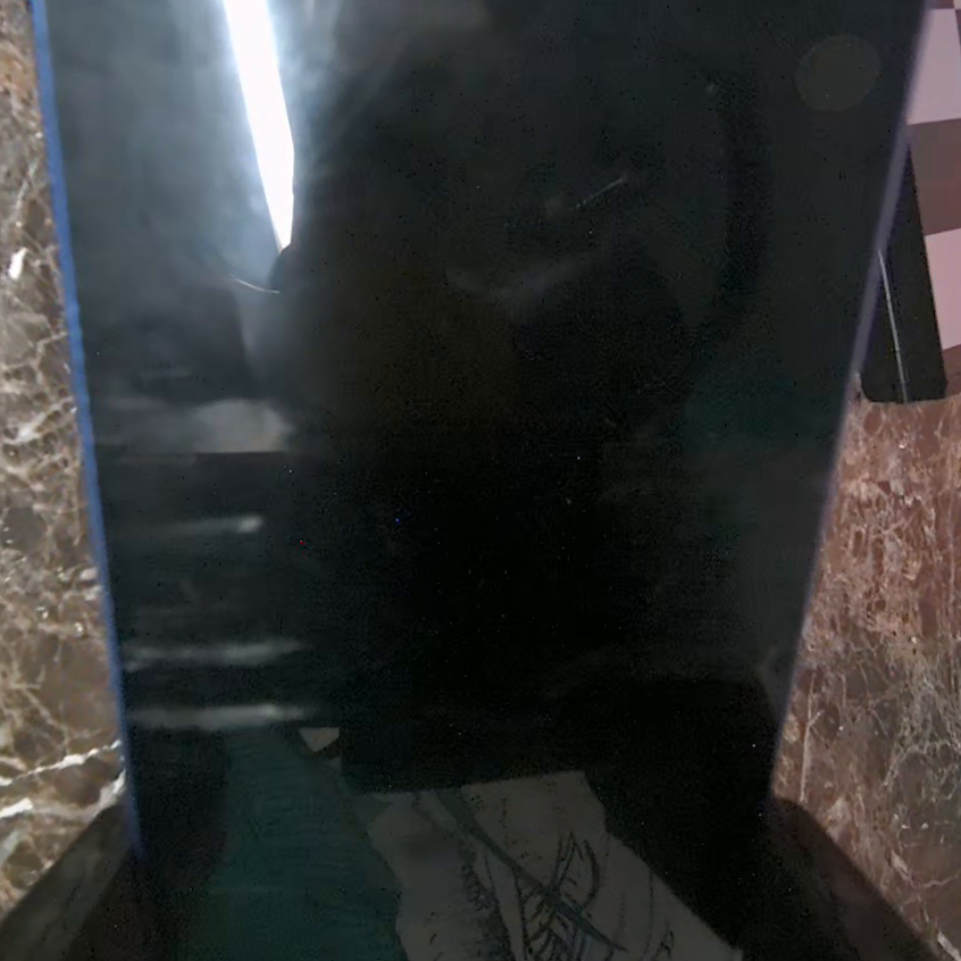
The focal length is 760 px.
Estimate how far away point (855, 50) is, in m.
0.061
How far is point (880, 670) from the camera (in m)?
0.261
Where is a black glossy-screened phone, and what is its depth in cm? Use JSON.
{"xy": [482, 1], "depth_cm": 5.8}
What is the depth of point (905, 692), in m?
0.267
